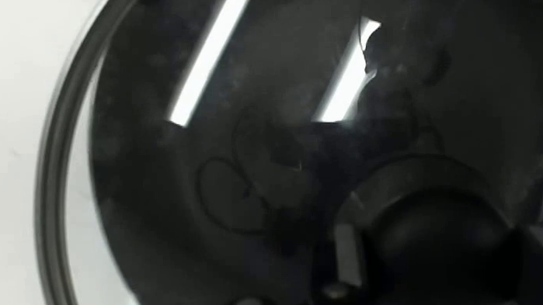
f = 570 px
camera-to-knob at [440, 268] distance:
157 mm
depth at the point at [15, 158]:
369 mm
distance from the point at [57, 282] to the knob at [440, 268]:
138 mm
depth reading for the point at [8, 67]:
365 mm
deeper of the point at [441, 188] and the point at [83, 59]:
the point at [83, 59]
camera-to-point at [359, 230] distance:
163 mm
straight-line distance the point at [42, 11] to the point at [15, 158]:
90 mm
